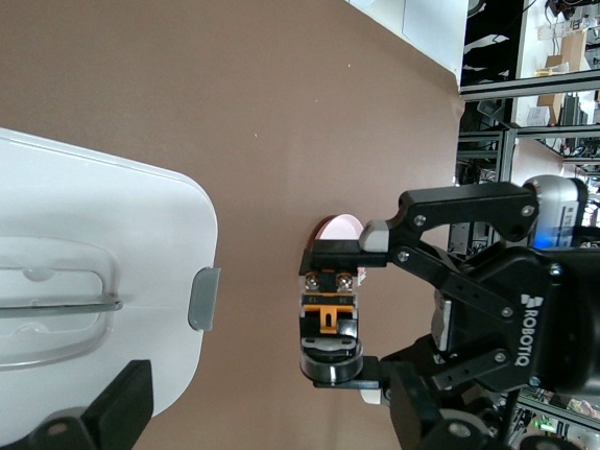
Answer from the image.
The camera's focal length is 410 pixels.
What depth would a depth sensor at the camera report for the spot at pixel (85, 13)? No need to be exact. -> 17 inches
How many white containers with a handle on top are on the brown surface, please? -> There is one white container with a handle.
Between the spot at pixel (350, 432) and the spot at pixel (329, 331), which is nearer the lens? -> The spot at pixel (329, 331)
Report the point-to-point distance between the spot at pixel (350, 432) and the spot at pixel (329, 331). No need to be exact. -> 35 inches
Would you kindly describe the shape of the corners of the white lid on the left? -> Smoothly rounded
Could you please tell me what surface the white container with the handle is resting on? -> On the brown tabletop
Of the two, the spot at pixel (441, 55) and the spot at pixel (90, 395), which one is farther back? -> The spot at pixel (441, 55)
